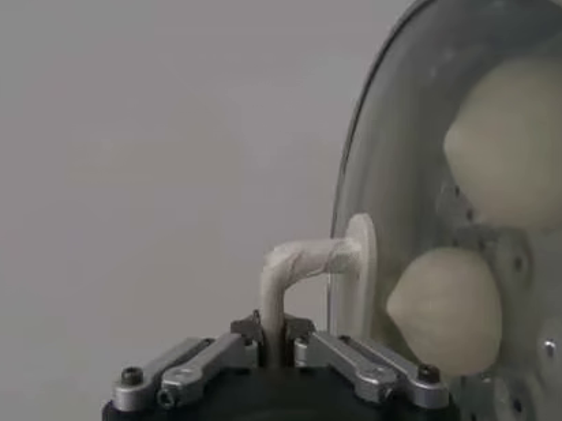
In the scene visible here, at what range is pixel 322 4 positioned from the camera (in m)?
0.461

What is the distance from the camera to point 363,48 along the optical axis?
0.469m

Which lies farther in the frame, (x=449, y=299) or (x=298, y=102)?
(x=298, y=102)

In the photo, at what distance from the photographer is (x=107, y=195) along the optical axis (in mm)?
433

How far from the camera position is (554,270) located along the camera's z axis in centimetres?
22.5

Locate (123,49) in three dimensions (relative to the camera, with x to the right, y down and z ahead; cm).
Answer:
(-15.3, -15.5, 42.4)

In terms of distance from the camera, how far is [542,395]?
22.5cm

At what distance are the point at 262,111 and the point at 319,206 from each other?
0.111 m

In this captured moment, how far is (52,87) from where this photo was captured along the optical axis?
419mm

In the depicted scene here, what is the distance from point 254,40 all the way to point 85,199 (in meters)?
0.231

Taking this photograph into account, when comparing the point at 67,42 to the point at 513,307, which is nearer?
the point at 513,307

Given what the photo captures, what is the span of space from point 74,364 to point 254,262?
0.710ft

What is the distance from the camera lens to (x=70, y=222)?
1.416 feet

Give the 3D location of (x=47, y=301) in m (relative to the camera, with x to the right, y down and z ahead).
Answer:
(-0.239, 0.093, 0.437)

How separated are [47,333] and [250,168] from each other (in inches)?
10.61

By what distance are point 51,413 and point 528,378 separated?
1.459 ft

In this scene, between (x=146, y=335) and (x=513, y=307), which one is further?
(x=146, y=335)

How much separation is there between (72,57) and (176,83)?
4.03 inches

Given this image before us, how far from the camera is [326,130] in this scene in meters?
0.460

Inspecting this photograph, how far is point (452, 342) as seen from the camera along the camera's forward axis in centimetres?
25.4

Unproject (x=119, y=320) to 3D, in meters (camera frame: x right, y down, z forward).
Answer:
(-0.167, 0.114, 0.447)
